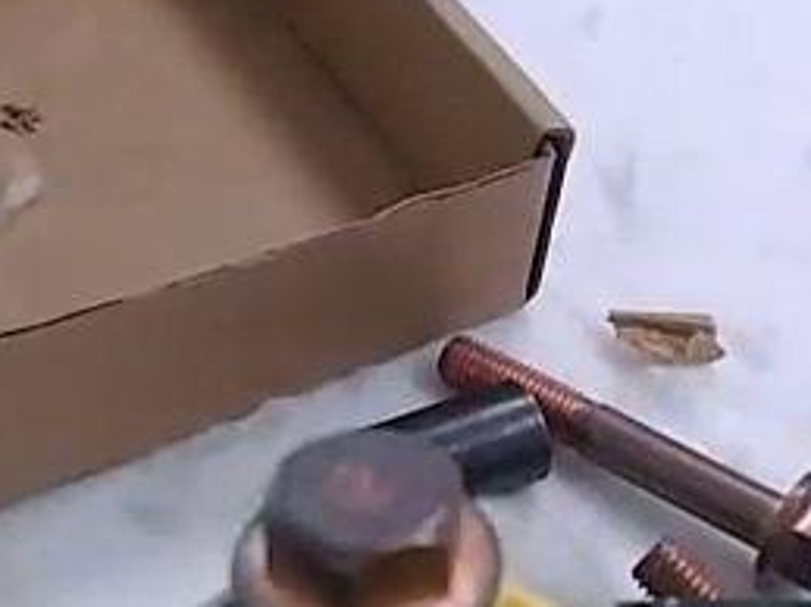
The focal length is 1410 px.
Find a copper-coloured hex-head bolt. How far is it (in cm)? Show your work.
Position in the image: (364, 577)
Endpoints: (261, 515), (496, 594)
Size in pixels = √((496 − 261)² + (594 − 515)²) = 248 px
Actual size ≈ 2.0 cm
Distance = focal length × actual size ÷ size in pixels = 1410 × 2.0 ÷ 248 = 11.4 cm
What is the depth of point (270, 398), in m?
0.28
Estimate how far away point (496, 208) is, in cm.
27.2
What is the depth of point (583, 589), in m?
0.26
